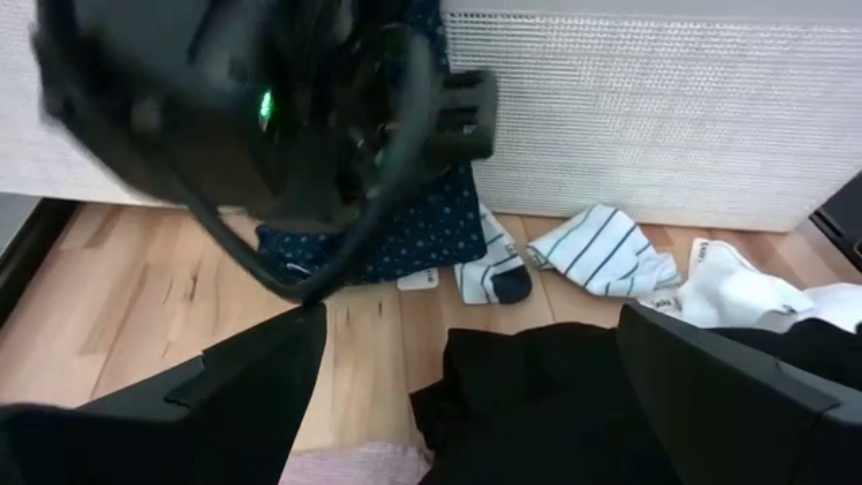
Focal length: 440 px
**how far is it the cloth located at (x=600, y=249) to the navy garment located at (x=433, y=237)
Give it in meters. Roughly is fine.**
The 3D distance between the cloth located at (x=600, y=249) and the navy garment located at (x=433, y=237) comes to 0.14 m.

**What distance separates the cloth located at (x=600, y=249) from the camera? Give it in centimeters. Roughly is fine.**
Along the camera's viewing axis, the cloth located at (x=600, y=249) is 36 cm out.

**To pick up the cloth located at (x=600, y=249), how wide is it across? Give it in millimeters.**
In reality, the cloth located at (x=600, y=249) is 101 mm wide.

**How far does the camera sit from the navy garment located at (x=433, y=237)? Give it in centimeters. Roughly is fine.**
The camera sees the navy garment located at (x=433, y=237) at a depth of 35 cm.

